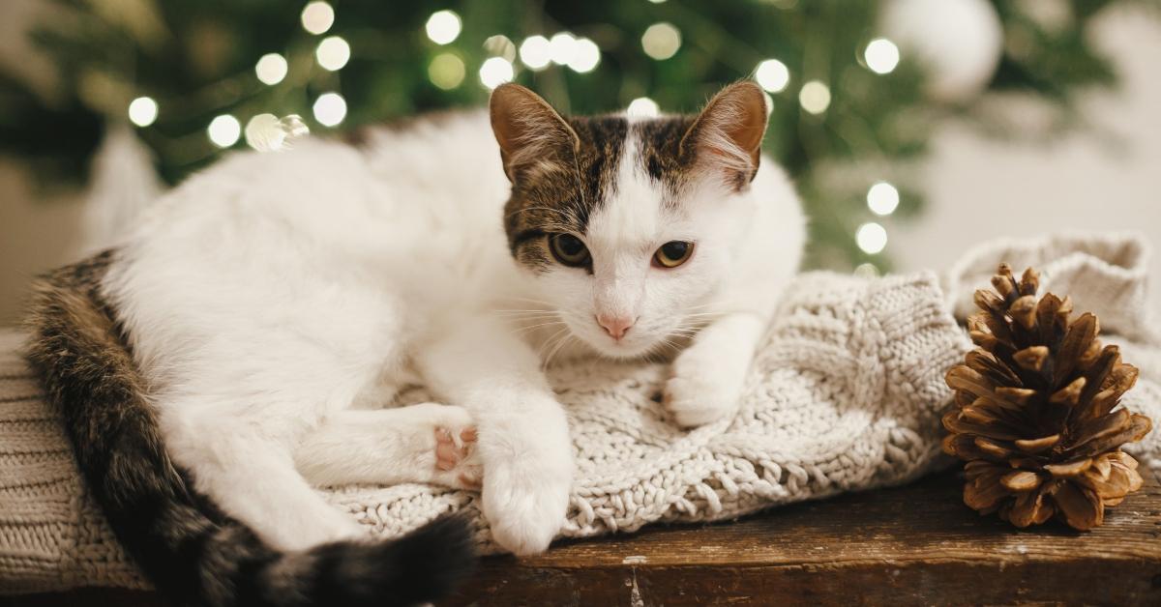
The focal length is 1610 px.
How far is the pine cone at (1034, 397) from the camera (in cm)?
56.2
